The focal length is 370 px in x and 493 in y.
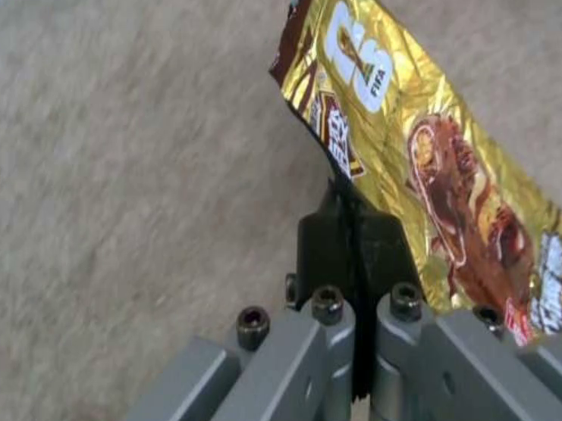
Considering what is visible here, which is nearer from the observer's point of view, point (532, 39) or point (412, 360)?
point (412, 360)

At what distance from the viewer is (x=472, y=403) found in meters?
0.07

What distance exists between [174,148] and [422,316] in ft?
0.41

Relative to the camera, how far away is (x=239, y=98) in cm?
18.7

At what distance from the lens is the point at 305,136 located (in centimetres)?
18.9

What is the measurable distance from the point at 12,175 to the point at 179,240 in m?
0.07

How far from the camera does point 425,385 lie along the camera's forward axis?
0.09 m

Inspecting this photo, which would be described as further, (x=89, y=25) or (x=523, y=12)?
(x=523, y=12)

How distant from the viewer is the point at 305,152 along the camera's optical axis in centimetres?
18.7

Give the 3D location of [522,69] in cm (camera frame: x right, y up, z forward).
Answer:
(16.0, 7.0, 23.1)

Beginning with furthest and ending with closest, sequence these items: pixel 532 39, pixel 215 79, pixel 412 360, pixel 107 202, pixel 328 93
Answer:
pixel 532 39 > pixel 215 79 > pixel 107 202 > pixel 328 93 > pixel 412 360

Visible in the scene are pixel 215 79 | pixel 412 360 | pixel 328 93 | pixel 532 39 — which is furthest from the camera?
pixel 532 39

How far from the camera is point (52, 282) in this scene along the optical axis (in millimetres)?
154

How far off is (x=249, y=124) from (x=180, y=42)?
0.05m

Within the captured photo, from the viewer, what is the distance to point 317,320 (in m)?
0.09

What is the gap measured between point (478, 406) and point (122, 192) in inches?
5.83

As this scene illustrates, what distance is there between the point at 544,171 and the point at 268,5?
18.3cm

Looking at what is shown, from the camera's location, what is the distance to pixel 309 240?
115 millimetres

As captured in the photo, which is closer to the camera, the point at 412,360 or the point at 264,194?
the point at 412,360

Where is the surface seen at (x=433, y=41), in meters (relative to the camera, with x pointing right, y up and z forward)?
(0.094, 0.079, 0.221)

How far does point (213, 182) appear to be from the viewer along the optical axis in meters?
0.17

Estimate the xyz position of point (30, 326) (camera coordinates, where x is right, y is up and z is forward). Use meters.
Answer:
(-0.096, -0.034, 0.149)

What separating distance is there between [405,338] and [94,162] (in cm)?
14.2
